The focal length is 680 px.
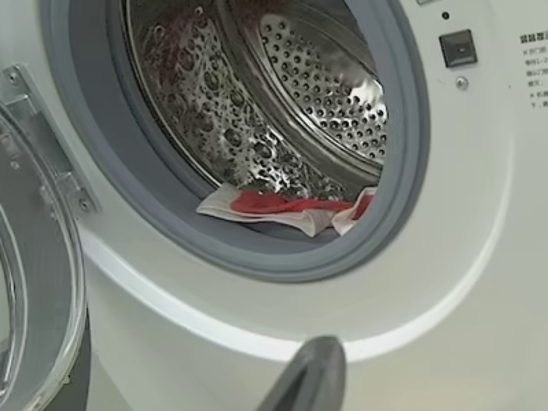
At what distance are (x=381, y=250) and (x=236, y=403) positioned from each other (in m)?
0.250

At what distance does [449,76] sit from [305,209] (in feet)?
0.773

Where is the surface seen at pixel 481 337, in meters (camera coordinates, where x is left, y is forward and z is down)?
(-0.159, 0.507, 0.099)

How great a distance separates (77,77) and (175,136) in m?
0.114

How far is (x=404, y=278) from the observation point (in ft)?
1.777

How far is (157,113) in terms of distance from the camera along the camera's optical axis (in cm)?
68.9

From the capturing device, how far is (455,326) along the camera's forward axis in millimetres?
515

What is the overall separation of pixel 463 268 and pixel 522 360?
8.7cm

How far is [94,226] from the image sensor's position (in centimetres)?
66.9

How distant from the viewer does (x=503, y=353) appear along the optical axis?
50.3 centimetres

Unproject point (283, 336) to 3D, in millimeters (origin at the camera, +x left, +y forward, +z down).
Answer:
(-7, 634, 119)

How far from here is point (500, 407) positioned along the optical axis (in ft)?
1.719

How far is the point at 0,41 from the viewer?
620 mm

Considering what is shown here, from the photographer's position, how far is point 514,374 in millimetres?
504

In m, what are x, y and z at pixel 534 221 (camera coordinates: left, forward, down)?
(-0.176, 0.448, 0.007)

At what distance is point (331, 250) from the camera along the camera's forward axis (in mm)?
569
